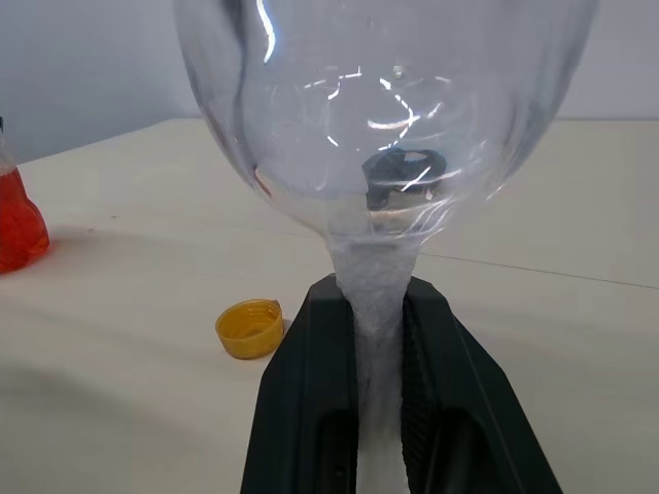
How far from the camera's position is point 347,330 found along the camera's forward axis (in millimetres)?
68

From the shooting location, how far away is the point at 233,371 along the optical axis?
185mm

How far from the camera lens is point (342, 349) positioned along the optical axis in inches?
2.54

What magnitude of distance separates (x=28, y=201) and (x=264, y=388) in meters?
0.332

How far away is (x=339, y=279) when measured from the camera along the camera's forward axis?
0.256 feet

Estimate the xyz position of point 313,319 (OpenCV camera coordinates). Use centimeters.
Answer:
(-0.2, 1.2, 7.0)

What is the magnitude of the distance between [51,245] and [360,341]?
342 mm

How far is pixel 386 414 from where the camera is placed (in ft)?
0.241

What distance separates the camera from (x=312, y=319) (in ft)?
0.229

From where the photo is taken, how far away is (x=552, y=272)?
22.7 cm

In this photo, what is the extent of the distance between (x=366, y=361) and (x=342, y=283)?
15 mm

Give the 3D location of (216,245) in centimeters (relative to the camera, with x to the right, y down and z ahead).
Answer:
(-7.8, -0.2, 29.5)

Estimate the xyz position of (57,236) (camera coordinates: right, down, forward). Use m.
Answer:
(-0.228, -0.010, 0.344)

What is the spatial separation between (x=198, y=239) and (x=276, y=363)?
260 millimetres

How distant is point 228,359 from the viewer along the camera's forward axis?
0.192 meters

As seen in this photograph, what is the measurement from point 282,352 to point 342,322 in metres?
0.011

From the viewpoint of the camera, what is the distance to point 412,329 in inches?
2.73
